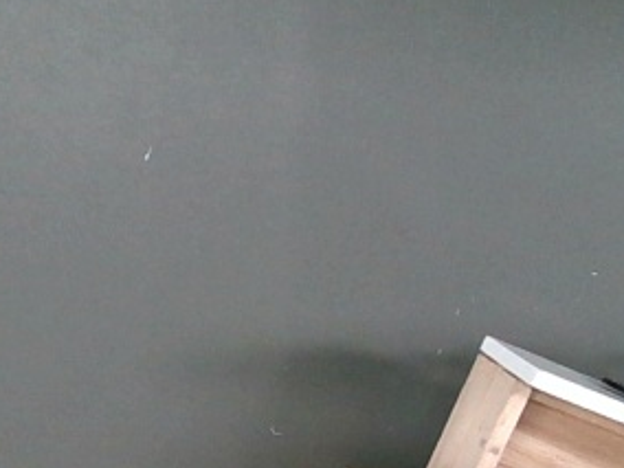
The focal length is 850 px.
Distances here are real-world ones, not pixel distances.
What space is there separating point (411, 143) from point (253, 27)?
125 millimetres

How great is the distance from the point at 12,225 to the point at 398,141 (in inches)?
10.19

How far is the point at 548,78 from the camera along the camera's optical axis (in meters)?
0.574

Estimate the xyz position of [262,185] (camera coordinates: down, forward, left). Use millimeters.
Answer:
(-31, 564, 33)

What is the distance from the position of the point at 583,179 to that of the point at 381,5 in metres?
0.174

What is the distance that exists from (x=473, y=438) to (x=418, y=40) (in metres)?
0.262

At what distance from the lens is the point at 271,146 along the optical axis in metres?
0.562

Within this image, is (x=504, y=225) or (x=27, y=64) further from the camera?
(x=504, y=225)

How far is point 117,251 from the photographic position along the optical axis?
22.04 inches

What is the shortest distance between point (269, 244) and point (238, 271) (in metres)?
0.027

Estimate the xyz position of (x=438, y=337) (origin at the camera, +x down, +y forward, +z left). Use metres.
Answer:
(0.071, 0.585, -0.085)

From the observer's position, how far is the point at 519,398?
0.406 metres

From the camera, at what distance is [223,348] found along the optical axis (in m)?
0.573

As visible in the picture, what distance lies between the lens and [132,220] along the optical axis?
559mm

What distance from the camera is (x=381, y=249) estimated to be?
1.887ft

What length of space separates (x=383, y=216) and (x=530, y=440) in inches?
7.08

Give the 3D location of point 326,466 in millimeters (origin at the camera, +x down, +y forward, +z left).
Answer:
(164, 587, -10)

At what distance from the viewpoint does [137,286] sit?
22.18 inches

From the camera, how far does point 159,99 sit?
0.553 metres
